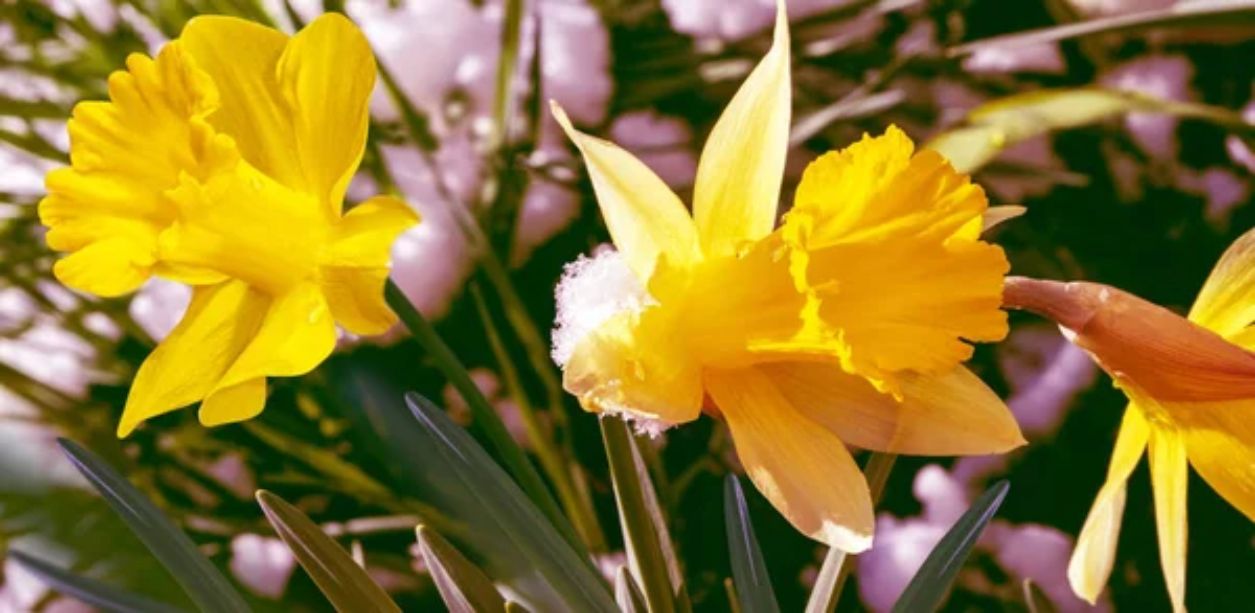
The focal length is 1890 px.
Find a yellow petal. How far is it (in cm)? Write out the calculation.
Pixel: (904, 421)
Opposite edges: (760, 369), (1019, 432)
Size in pixels = sqrt((1019 - 760)^2 + (432 - 369)^2) = 267 px
Physical size: about 4.7 cm
Depth = focal length * physical size / size in pixels = 1890 * 4.7 / 267 = 33.3 cm
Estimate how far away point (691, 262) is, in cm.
32.9
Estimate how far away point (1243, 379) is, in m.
0.330
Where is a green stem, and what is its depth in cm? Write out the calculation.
Pixel: (480, 409)
Opposite edges: (388, 281), (578, 547)
Size in pixels = sqrt((578 - 388)^2 + (547 - 281)^2) = 327 px
Physical size: about 6.6 cm
Depth = focal length * physical size / size in pixels = 1890 * 6.6 / 327 = 38.1 cm
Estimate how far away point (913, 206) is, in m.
0.319
